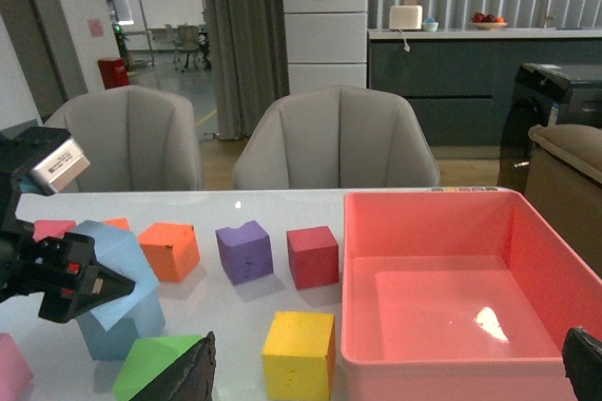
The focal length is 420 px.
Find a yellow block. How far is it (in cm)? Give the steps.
Pixel: (298, 351)
Opposite edges: (296, 400), (300, 313)
Apparent size = √((300 − 296)² + (400 − 313)²) = 87 px
Real size ≈ 8.3 cm
Distance = focal length × real size / apparent size = 420 × 8.3 / 87 = 40.1 cm
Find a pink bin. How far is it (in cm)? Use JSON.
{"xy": [465, 291], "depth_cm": 55.3}
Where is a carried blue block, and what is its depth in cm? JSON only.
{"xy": [116, 251], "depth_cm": 38.3}
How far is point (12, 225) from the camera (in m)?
0.286
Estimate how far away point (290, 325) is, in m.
0.407
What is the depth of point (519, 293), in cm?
54.5
